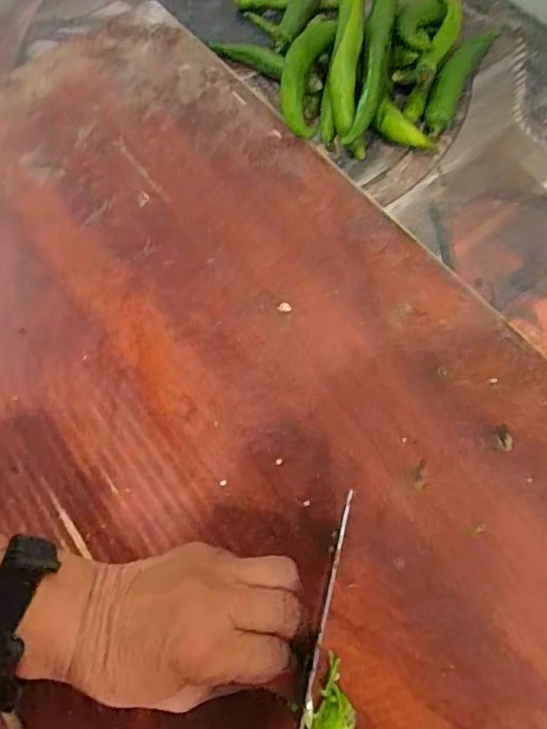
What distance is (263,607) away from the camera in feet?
0.901

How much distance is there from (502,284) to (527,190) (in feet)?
0.348

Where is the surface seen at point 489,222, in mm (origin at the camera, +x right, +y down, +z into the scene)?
(182, -119, 466)

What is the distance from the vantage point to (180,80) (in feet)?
1.770

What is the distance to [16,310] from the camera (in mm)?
431

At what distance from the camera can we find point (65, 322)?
424 millimetres

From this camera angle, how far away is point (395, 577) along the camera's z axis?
0.335 meters

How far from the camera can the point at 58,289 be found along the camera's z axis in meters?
0.438

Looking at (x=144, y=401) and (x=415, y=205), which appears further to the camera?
(x=415, y=205)

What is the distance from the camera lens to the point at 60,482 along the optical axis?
369mm

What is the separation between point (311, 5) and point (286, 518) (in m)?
0.547

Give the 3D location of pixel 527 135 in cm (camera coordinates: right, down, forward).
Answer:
(23.6, -21.2, 51.3)

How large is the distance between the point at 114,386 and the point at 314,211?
0.220m

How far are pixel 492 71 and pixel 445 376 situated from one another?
35.2 centimetres

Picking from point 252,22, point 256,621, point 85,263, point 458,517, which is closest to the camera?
point 256,621

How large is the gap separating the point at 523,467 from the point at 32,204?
438 millimetres

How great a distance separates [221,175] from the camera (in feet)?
1.621

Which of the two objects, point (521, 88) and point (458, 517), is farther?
point (521, 88)

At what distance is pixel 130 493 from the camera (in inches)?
14.31

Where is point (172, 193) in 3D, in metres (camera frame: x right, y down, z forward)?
(-0.088, -0.149, 0.482)

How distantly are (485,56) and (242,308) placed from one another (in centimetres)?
38.3

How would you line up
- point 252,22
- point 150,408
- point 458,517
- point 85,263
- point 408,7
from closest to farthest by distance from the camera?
1. point 458,517
2. point 150,408
3. point 85,263
4. point 408,7
5. point 252,22

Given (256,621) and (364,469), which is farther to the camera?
(364,469)
